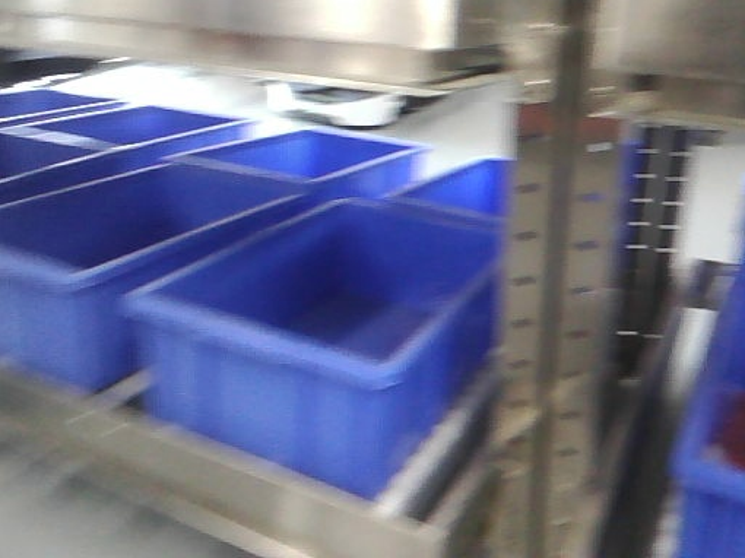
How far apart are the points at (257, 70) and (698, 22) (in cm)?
36.8
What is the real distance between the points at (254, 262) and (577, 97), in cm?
57.4
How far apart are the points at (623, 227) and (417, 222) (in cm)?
60.3
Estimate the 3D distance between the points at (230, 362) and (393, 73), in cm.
44.1
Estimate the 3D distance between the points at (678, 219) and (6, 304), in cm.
110.1
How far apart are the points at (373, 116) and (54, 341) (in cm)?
208.5
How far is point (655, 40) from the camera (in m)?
0.46
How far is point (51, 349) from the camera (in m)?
0.99
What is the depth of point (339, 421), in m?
0.79
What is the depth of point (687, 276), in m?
1.38
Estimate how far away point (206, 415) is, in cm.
88.0
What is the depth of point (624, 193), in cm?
64.8
